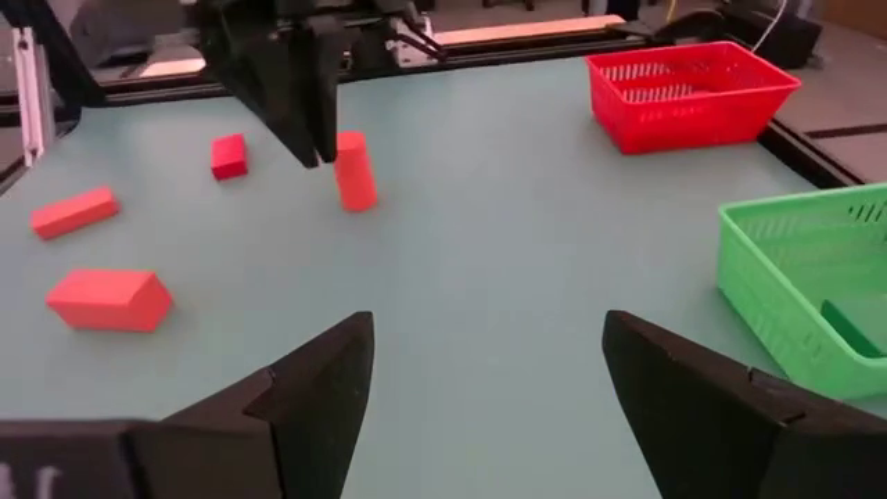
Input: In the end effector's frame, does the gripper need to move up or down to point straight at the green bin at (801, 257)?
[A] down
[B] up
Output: A
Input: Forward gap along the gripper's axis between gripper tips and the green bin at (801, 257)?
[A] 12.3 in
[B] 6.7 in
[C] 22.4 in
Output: B
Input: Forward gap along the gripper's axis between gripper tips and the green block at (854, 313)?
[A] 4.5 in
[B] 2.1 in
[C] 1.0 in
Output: A
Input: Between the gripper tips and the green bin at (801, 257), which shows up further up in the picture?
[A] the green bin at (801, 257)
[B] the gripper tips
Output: A
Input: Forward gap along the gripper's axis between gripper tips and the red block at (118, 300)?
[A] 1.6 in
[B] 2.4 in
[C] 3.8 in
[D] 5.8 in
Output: D
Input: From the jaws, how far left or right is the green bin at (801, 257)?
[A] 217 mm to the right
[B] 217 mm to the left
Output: A
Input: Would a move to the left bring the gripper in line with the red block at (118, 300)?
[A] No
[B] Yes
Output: B
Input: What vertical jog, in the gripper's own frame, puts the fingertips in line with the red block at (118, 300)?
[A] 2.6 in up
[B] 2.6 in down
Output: B
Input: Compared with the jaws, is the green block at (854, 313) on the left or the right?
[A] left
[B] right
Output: B
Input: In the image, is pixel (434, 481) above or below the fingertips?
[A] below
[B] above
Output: A
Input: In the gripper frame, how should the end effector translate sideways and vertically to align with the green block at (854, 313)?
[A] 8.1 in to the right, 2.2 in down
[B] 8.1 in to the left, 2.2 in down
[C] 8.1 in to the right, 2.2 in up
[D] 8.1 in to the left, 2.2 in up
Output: A
